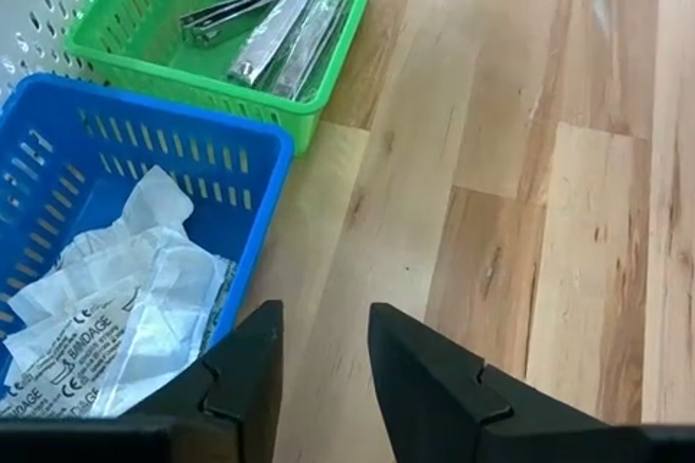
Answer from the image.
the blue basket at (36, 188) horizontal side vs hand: left
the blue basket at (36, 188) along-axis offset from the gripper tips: 0.096 meters
